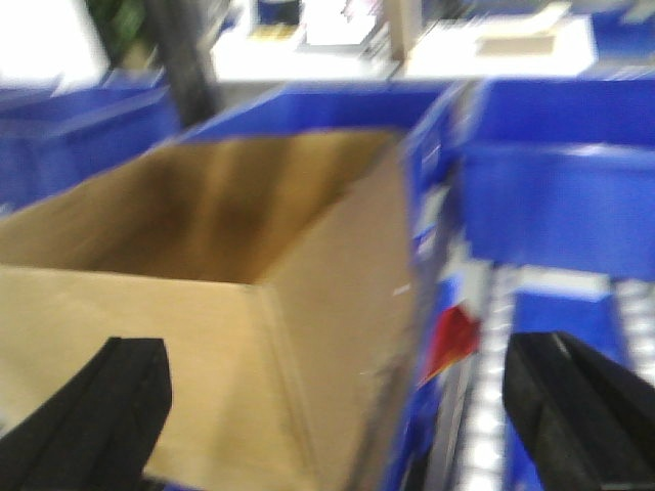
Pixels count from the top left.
Please estimate how far pixel [564, 438] lies from pixel [281, 363]. (Unit: centimetres) No need to be exact. approx. 21 centimetres
Distance from camera: which is greater, pixel [142, 167] or pixel [548, 368]? pixel [142, 167]
Please identify which of pixel [498, 172] and pixel [281, 363] is nearest the camera. pixel [281, 363]
which is deeper pixel [117, 382] or pixel [229, 215] pixel [229, 215]
